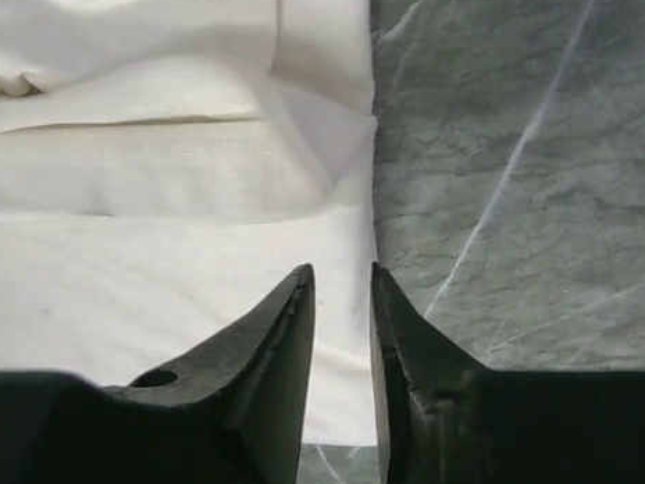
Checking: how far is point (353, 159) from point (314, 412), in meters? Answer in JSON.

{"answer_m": 0.150}

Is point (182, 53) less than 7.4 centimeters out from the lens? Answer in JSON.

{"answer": false}

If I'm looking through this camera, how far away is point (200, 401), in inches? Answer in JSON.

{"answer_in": 2.5}

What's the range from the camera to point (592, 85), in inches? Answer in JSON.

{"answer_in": 6.2}

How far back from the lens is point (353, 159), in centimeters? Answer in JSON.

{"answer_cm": 17.0}

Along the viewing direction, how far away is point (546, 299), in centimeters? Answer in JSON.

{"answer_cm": 22.4}

